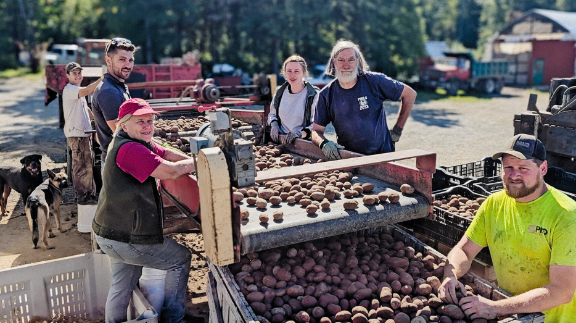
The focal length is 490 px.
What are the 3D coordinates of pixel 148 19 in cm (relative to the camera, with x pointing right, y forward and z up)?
(-738, 2605, 749)

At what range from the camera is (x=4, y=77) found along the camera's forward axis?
1207 inches

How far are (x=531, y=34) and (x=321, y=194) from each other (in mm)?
28005

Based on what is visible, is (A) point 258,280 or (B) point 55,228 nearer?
(A) point 258,280

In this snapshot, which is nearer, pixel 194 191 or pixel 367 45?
pixel 194 191

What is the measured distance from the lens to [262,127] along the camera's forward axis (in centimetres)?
553

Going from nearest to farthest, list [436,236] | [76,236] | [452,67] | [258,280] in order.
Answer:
1. [258,280]
2. [436,236]
3. [76,236]
4. [452,67]

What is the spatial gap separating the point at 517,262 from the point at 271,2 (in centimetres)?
2242

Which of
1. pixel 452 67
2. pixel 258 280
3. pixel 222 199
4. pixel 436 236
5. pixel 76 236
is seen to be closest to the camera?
pixel 222 199

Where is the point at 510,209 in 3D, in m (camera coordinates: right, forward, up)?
(1.30, 2.91, -0.28)

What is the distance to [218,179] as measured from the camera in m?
2.59

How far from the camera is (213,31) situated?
28066mm

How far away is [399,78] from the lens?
1011 inches

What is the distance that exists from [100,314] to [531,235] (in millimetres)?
3255

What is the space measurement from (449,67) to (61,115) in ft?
55.6

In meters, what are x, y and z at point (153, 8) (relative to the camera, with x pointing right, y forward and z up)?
(-7.02, 25.82, 8.00)

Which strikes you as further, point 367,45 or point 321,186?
point 367,45

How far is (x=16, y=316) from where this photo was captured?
369cm

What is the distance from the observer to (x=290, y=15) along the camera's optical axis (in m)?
22.8

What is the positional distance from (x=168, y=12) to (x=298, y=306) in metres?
25.5

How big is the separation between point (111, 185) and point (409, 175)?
204 centimetres

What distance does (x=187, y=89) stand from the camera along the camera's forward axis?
7845mm

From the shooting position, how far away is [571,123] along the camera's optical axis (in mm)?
4931
